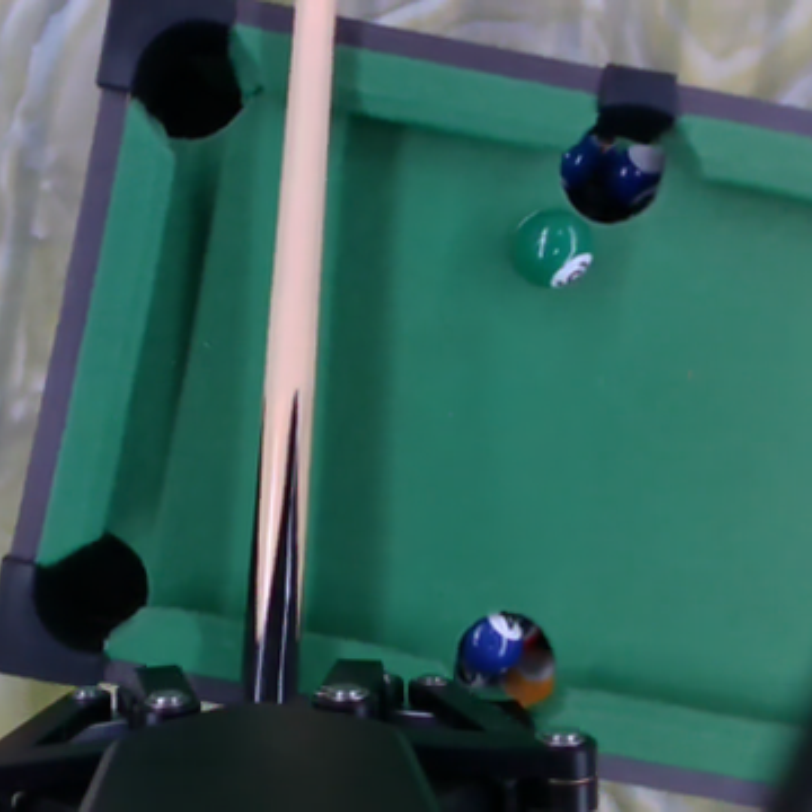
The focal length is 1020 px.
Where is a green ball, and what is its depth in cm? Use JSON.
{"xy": [553, 233], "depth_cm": 33.2}
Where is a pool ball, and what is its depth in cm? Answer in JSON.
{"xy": [492, 641], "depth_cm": 36.1}
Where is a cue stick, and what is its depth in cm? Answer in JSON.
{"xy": [287, 418], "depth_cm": 32.4}
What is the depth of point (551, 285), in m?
0.337
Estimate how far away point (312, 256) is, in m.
0.325
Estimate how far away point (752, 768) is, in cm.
34.7
